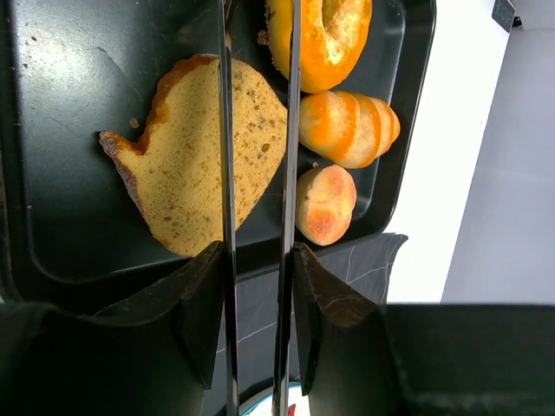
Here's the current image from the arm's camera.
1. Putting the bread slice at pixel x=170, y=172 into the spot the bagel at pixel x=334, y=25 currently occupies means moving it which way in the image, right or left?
right
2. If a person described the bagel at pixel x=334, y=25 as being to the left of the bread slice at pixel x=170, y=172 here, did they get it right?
no
